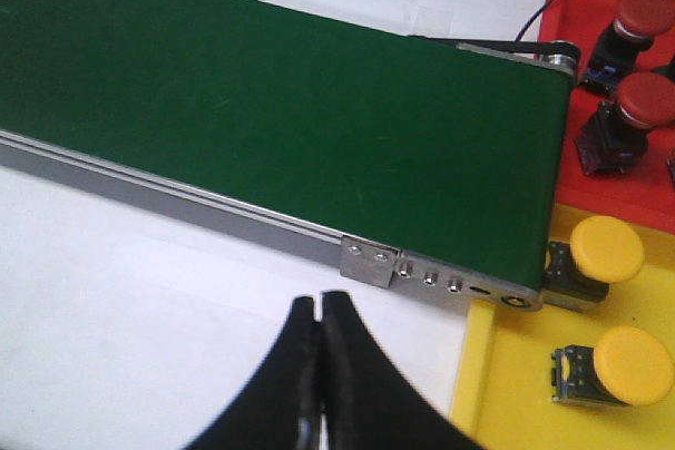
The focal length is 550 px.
Which one, the yellow-capped button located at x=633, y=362 or the red plastic tray located at x=639, y=197, is farther from the gripper's fingertips?
red plastic tray
In the picture, does the path from the yellow tray located at x=504, y=407 to the red plastic tray located at x=639, y=197 go down or up?
up
Moving the yellow tray located at x=504, y=407 toward the yellow-capped button: is that a move to the left or to the right in this view?
right
